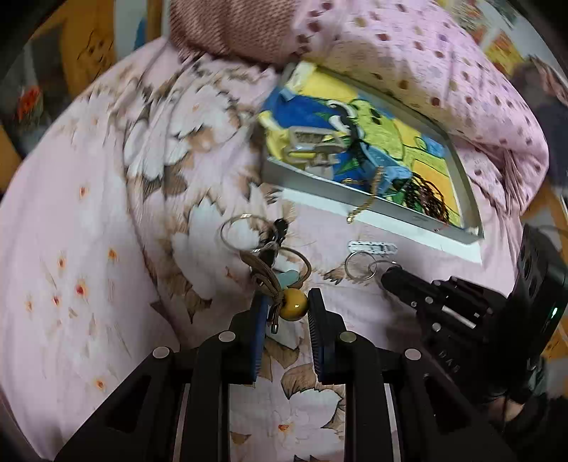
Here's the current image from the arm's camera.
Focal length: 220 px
I'm trying to figure out if pixel (389, 134) or pixel (355, 177) is closer to the camera. Which?
pixel (355, 177)
Depth to pixel (238, 71), please.
0.269 metres
Locate a yellow bead with one point. If something is missing from the image, reply "NOT_FOUND".
(295, 304)
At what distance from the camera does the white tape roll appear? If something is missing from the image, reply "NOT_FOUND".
NOT_FOUND
